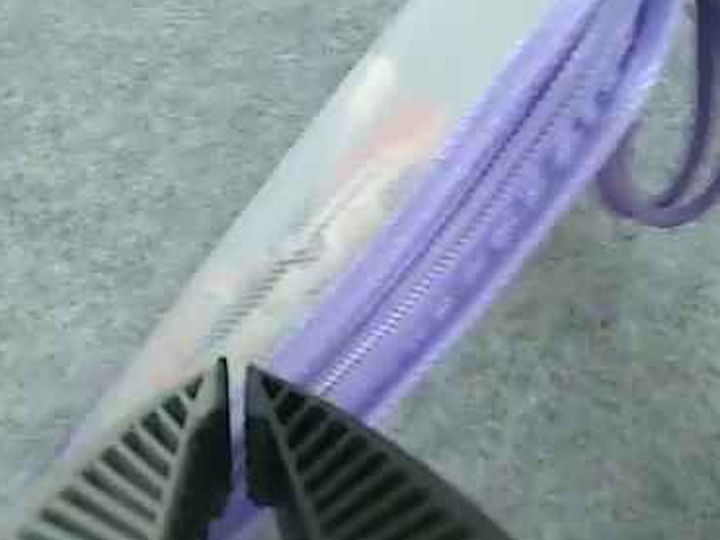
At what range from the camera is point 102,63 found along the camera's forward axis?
1.367ft

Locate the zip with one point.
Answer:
[500,213]

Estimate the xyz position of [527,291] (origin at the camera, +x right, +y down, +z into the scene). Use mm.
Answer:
(68, 9, 367)

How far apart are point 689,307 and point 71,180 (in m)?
0.263

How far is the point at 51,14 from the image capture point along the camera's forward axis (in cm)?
43.5

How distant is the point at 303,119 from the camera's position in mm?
414

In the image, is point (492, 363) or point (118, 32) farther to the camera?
point (118, 32)

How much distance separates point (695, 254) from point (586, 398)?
4.03 inches

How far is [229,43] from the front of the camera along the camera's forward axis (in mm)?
443

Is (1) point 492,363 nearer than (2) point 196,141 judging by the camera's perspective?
Yes

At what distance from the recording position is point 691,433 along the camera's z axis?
0.335m

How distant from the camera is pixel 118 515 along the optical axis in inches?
3.79

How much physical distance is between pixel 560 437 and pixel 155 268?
165 millimetres

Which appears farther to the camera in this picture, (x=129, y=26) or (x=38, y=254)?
(x=129, y=26)

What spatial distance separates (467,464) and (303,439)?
0.200m

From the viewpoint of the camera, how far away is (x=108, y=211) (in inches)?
14.05

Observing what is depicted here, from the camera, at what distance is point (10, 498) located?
0.274 metres

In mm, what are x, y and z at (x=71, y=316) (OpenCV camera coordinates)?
(-107, 17, 321)
